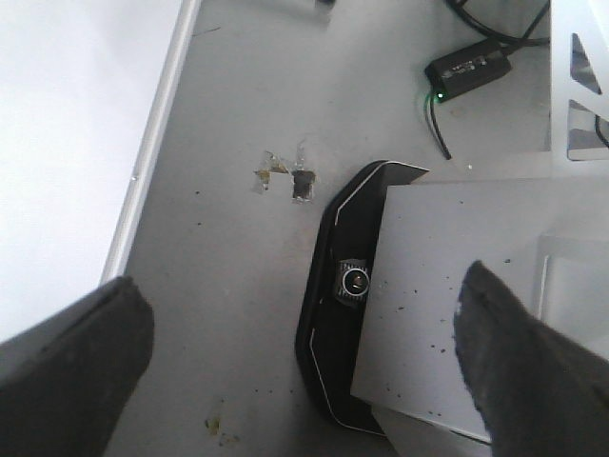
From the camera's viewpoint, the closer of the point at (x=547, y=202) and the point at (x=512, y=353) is the point at (x=512, y=353).
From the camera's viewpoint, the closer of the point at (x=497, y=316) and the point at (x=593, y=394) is the point at (x=593, y=394).
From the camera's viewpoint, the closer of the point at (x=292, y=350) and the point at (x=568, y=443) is the point at (x=568, y=443).
